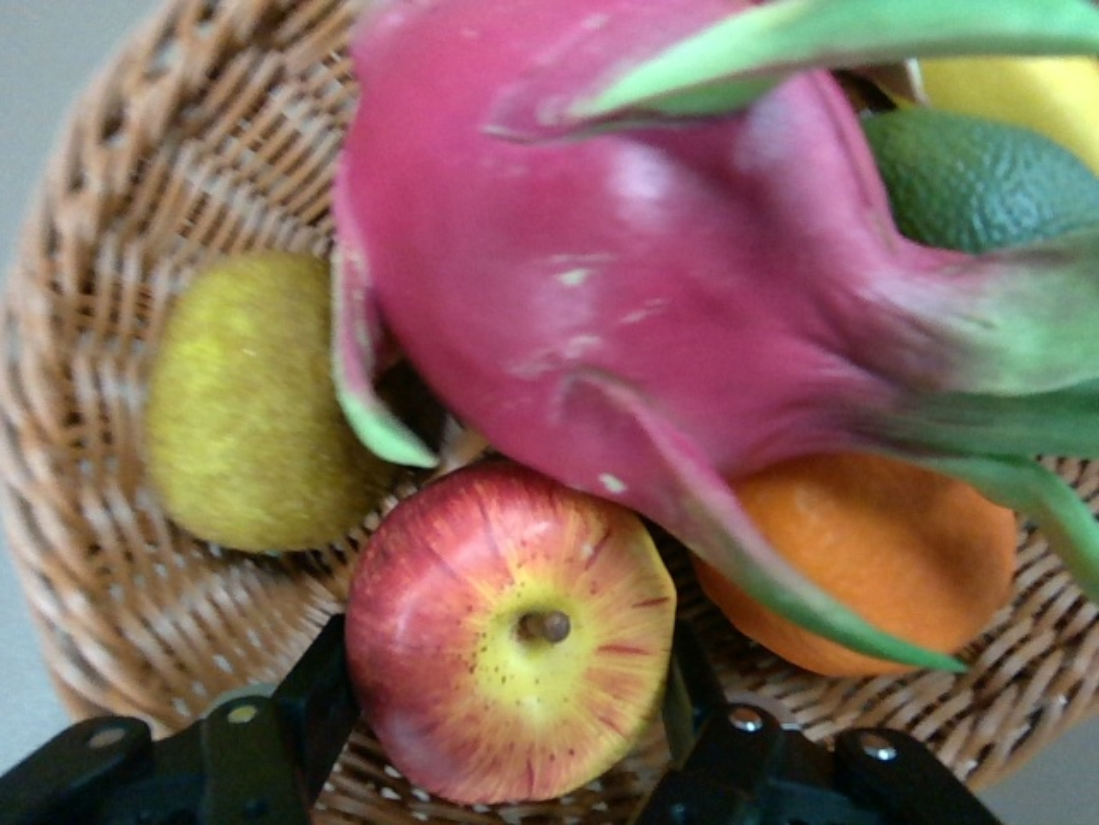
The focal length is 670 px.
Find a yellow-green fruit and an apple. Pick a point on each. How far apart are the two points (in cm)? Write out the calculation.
Yellow-green fruit: pixel (251, 406), depth ≈ 13.3 cm
Apple: pixel (510, 633), depth ≈ 12.7 cm
Offset across the image ≈ 6.8 cm
Depth offset = 13.3 - 12.7 = 0.6 cm
Straight-line distance = √(offset across the image² + depth offset²) = √(6.8² + 0.6²) = 6.8 cm
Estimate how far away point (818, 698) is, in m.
0.169
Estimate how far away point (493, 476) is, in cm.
13.5
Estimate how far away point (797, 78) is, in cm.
9.0
